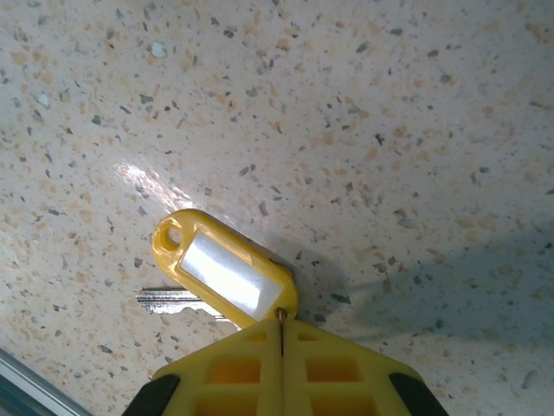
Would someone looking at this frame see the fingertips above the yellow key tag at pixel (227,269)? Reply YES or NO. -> NO
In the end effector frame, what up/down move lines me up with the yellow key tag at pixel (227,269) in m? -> up 0.013 meters
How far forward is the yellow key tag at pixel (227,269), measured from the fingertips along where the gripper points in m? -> approx. 0.013 meters
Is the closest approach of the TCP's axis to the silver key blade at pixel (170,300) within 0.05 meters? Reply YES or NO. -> YES
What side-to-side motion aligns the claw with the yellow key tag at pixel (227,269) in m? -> left 0.016 meters
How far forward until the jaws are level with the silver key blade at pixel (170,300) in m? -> approx. 0.016 meters
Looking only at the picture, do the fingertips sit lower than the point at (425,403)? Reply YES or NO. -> NO
